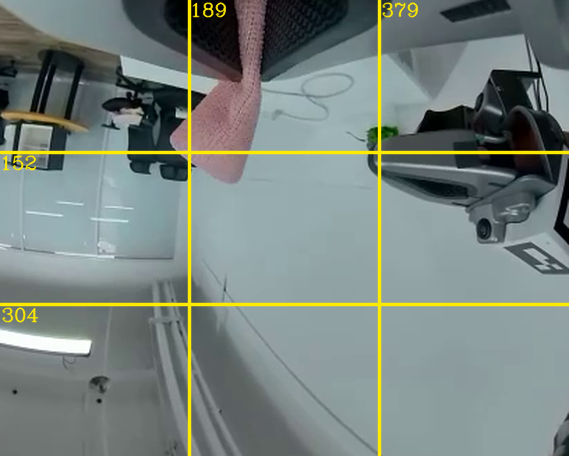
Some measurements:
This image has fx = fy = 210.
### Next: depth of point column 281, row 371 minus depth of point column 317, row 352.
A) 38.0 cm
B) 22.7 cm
B

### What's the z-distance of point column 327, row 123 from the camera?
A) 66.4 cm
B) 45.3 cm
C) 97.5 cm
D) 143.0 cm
C

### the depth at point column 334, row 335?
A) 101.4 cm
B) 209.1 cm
A

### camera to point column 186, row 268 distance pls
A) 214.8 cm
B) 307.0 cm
B

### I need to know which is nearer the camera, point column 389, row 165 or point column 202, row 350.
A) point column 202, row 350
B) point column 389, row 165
B

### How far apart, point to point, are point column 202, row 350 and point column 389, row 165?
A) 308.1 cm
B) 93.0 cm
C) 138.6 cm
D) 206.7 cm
A

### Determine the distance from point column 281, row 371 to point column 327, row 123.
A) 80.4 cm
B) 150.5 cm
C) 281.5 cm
B

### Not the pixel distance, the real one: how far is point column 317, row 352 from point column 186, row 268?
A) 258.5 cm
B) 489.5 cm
A

